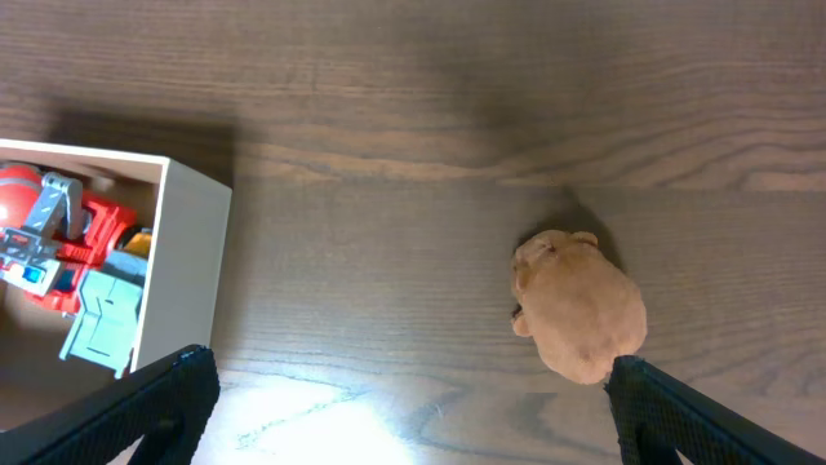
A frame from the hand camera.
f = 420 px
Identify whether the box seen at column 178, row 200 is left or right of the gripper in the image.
Left
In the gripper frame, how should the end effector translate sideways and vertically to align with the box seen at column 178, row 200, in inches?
Left by 6.3 in / down by 1.2 in
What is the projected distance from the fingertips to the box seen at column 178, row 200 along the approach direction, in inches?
Approximately 7.8 in
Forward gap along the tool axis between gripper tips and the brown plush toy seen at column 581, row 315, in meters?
Approximately 0.164 m
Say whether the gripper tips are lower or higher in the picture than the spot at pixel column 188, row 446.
Higher
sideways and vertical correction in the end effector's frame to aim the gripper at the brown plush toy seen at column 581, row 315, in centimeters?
Right by 11.6 cm / down by 10.0 cm
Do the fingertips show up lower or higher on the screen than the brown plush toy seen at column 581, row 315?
Lower
